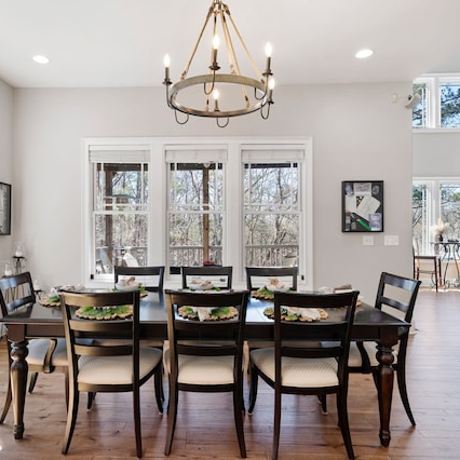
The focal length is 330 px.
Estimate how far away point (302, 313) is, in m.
1.920
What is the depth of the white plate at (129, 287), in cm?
257.5
